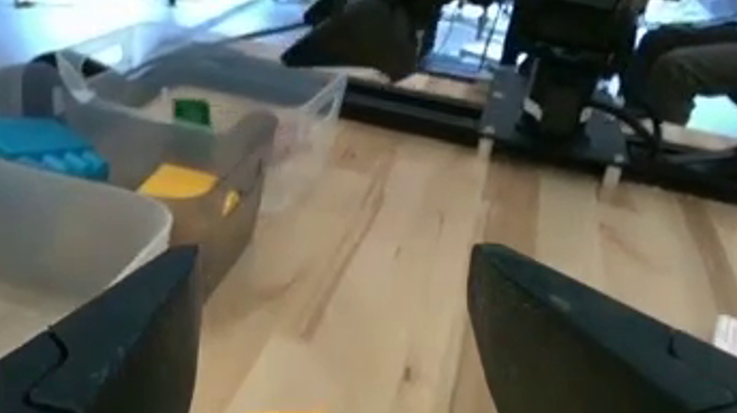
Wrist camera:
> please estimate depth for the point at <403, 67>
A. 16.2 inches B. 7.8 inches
A
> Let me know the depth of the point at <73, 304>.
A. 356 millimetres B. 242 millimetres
A
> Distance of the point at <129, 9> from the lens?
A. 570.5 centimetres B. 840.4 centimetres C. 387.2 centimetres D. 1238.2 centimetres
C
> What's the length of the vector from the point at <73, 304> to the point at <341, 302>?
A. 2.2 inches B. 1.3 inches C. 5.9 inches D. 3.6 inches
C
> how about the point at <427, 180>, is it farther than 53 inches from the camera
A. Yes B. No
B
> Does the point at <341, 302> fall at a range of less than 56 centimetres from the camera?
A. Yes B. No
A
